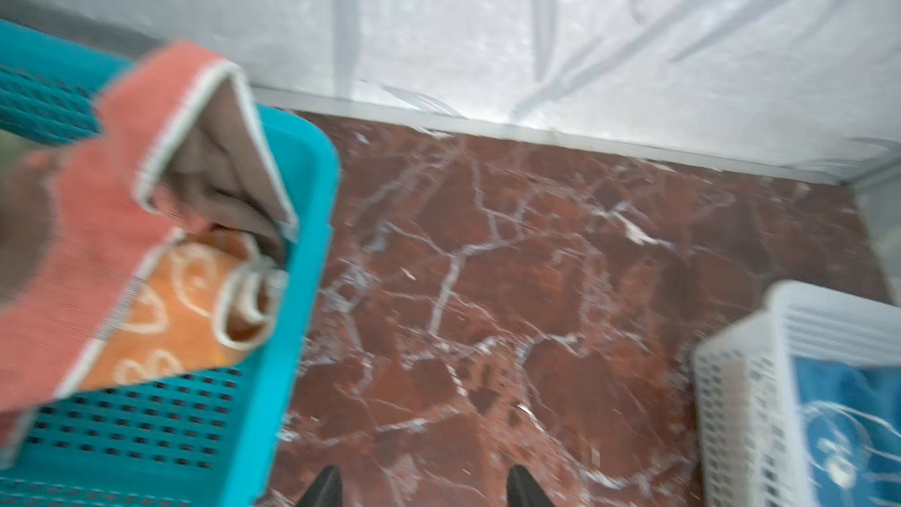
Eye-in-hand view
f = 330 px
[request] Which way sideways should the salmon towel at pixel (130, 283) move so that it sits halfway across the photo horizontally?
[reply] right
[request] Does a forward move of 2.9 inches take the gripper's fingertips past the salmon towel at pixel (130, 283)? Answer yes or no.
[reply] no
